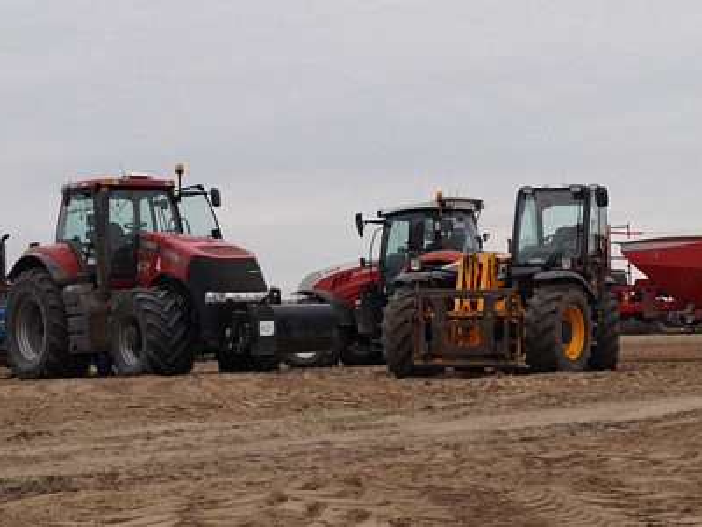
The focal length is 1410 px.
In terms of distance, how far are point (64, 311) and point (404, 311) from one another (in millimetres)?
4813

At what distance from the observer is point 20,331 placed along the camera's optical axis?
1983cm

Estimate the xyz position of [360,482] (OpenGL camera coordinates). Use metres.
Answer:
(0.05, -1.21, -7.76)

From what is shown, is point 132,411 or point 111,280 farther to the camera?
point 111,280

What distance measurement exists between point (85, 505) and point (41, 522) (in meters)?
0.53

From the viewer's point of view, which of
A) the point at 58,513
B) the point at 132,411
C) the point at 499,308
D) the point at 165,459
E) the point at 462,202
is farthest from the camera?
the point at 462,202

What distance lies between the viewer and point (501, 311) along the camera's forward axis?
16877mm

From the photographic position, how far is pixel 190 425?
12.2m

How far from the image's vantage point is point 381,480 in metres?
7.88

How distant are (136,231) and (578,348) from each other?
5.99m

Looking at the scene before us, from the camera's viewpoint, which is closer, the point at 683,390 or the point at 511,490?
the point at 511,490

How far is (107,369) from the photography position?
20.1m

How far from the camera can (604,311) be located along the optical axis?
703 inches

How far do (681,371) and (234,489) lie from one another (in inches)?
445

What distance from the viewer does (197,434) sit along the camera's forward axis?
1136 centimetres

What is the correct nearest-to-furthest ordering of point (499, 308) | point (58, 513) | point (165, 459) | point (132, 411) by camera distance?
point (58, 513) → point (165, 459) → point (132, 411) → point (499, 308)

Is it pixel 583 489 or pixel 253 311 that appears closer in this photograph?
pixel 583 489

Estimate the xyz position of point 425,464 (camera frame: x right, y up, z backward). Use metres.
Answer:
(0.46, -1.24, -8.66)

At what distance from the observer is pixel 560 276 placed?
666 inches

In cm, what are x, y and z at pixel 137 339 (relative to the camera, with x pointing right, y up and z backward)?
(-272, -98, -1808)

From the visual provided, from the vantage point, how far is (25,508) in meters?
7.27

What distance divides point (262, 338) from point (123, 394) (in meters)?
2.89

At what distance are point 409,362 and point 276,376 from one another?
5.37 feet
